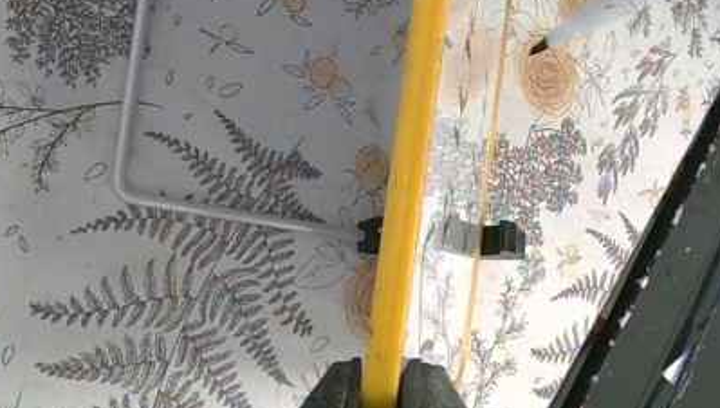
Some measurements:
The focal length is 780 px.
<question>Work out whether the point at (134, 201) or the point at (643, 13) is the more distant one.
A: the point at (134, 201) B: the point at (643, 13)</question>
<answer>B: the point at (643, 13)</answer>
<question>What's the z-distance of the point at (511, 278) from the camera?
A: 14.7 inches B: 7.4 inches</question>
<answer>A: 14.7 inches</answer>
<question>How far from the point at (60, 255) is the point at (643, 13)?
A: 20.4 inches B: 5.3 inches C: 13.0 inches D: 8.3 inches</question>
<answer>C: 13.0 inches</answer>
<question>Checking: how far is the point at (134, 201) from the point at (127, 4)?
A: 2.7 inches B: 1.7 inches C: 1.1 inches</question>
<answer>A: 2.7 inches</answer>
<question>Are the camera and the point at (64, 340) separated by more than 4 inches?
A: No B: Yes</question>
<answer>B: Yes</answer>
<question>Tell me how far into the scene the point at (565, 381) sits, measured from the camera.
A: 15.4 inches B: 7.9 inches C: 30.1 inches</question>
<answer>A: 15.4 inches</answer>
